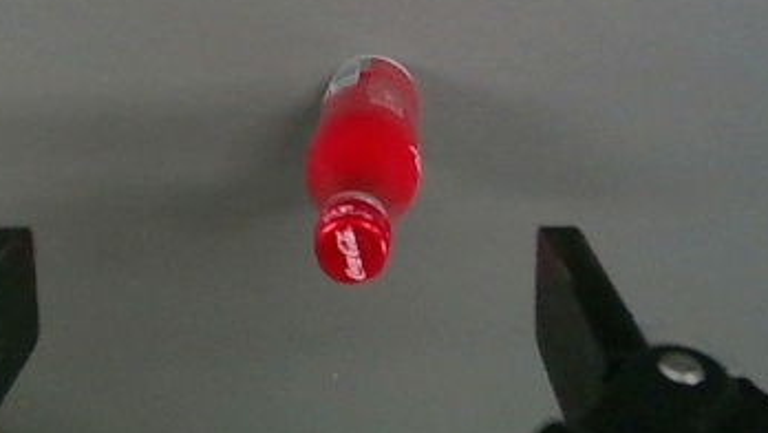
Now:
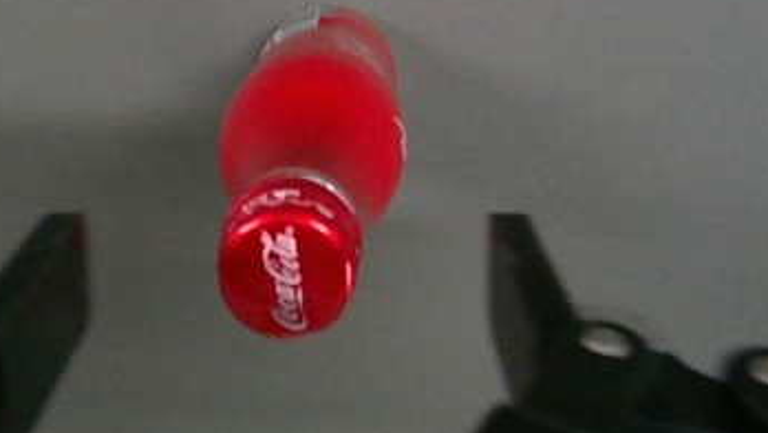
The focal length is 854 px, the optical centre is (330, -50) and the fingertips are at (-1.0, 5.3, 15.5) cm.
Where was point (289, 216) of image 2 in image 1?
[349, 220]
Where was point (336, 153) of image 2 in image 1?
[374, 178]
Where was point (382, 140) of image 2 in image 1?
[403, 163]
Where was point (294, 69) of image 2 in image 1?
[347, 122]
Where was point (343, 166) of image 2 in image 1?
[378, 186]
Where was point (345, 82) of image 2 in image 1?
[378, 130]
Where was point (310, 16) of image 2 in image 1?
[354, 69]
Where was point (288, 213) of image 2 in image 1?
[348, 219]
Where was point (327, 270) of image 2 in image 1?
[372, 248]
